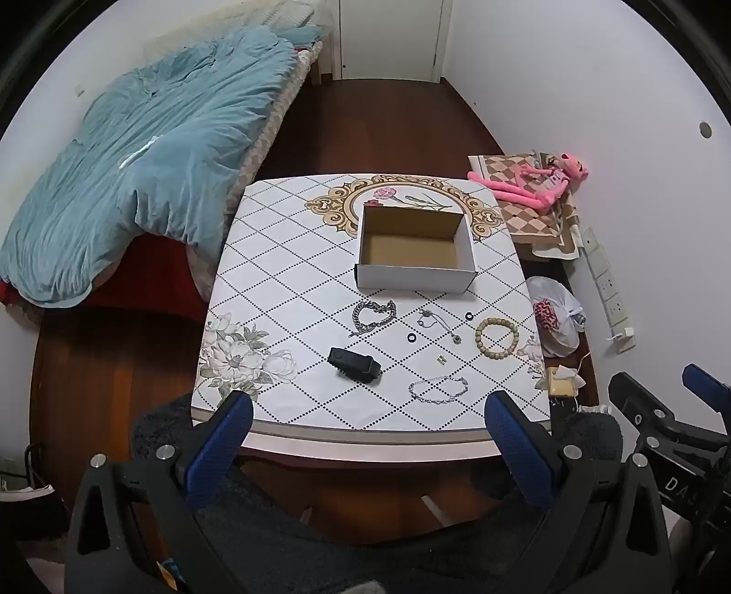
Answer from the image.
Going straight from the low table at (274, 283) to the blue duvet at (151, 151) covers 40 cm.
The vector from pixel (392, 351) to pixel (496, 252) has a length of 28 cm.
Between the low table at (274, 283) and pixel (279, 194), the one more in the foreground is the low table at (274, 283).
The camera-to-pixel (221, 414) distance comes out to 9 cm.
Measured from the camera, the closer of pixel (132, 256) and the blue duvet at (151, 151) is the blue duvet at (151, 151).
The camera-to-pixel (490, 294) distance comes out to 45 cm.
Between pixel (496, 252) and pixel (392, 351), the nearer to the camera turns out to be pixel (392, 351).
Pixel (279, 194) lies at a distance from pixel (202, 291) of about 28 cm.
